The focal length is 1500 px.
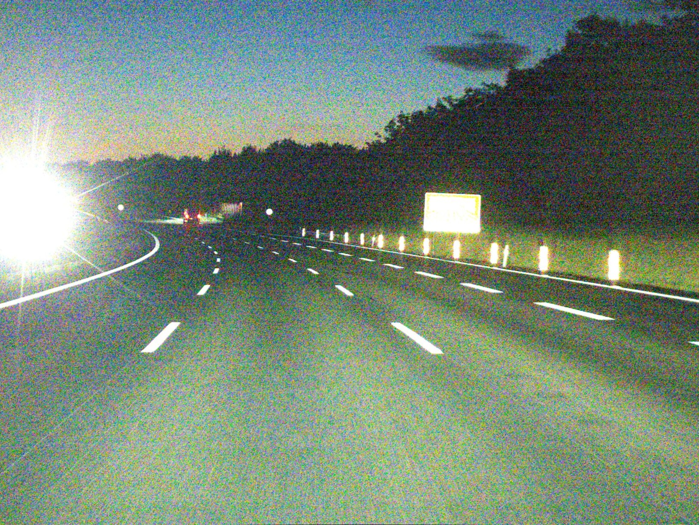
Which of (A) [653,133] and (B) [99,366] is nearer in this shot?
(B) [99,366]

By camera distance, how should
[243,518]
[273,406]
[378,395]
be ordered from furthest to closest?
[378,395], [273,406], [243,518]

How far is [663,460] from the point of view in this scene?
10.2m

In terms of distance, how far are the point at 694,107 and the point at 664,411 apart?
47836 mm

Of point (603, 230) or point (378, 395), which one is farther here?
point (603, 230)

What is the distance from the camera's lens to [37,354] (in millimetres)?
18567

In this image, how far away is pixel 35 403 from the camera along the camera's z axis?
1342 cm

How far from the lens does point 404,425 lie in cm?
1214

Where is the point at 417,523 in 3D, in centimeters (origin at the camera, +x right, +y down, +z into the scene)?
(36, 139, 804)

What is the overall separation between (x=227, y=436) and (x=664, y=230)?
49.8 meters

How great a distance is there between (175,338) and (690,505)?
44.7 feet

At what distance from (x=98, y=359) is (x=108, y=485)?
867cm

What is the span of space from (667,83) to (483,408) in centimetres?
5141

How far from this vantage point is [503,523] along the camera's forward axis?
7991 millimetres

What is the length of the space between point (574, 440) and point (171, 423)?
320cm

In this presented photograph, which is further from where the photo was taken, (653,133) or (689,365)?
(653,133)

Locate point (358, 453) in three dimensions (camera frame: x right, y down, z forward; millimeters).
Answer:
(63, 1328, 10482)

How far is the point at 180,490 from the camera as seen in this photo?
8901mm

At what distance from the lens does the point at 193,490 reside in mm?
8939

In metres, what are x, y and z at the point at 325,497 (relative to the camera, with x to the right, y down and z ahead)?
(-0.14, 1.37, 8.79)

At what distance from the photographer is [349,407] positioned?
13.1 m

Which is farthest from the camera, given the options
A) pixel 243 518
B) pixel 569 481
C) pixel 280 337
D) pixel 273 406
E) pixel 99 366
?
pixel 280 337

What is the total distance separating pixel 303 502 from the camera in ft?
28.3
